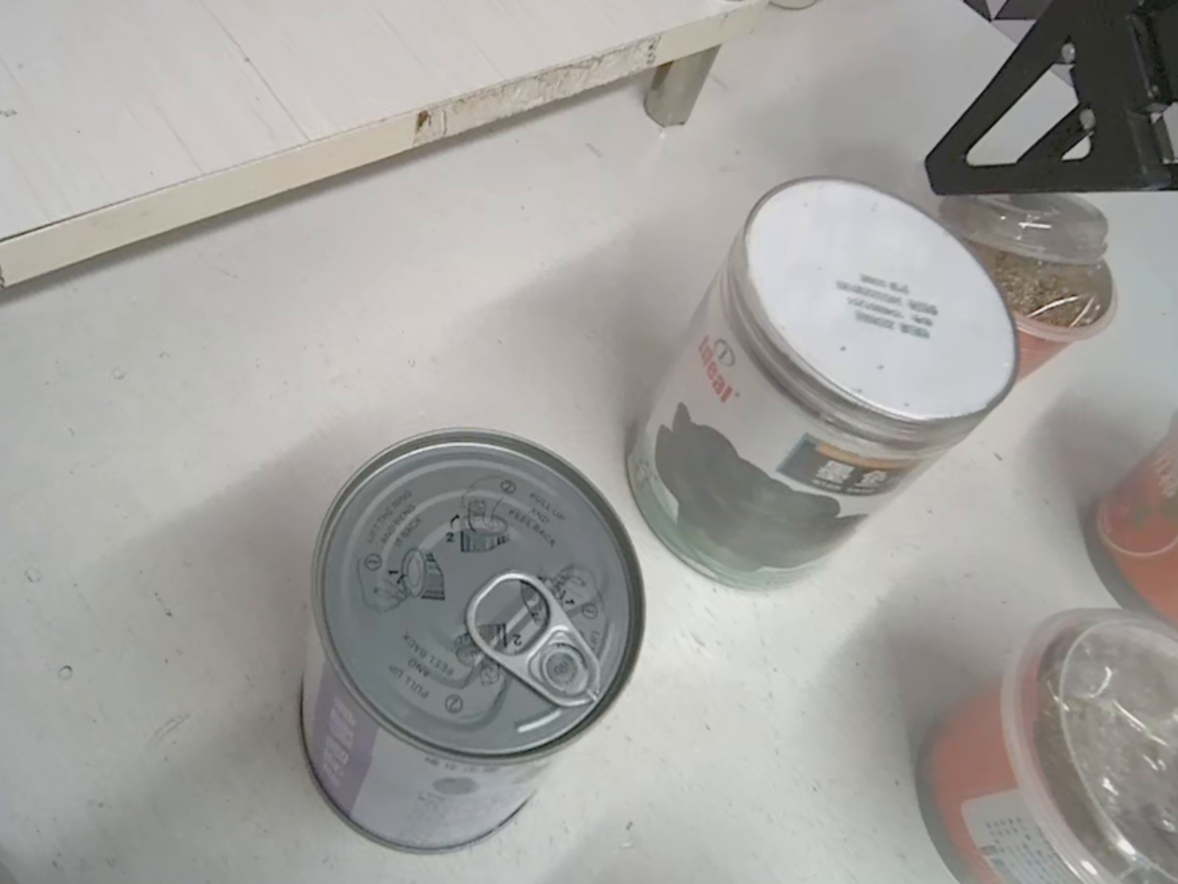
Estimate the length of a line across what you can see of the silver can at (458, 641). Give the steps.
Real size ≈ 7.1 cm
Edge pixels: (308, 630), (638, 656)
Apparent size = sqrt((638 - 308)^2 + (656 - 630)^2) = 331 px
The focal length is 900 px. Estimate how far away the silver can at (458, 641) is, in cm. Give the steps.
Depth = focal length * real size / apparent size = 900 * 7.1 / 331 = 19.3 cm
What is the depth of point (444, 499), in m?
0.21
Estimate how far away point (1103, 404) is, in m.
0.40
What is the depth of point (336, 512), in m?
0.20
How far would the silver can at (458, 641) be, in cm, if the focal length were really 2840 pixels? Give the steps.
Depth = focal length * real size / apparent size = 2840 * 7.1 / 331 = 60.9 cm
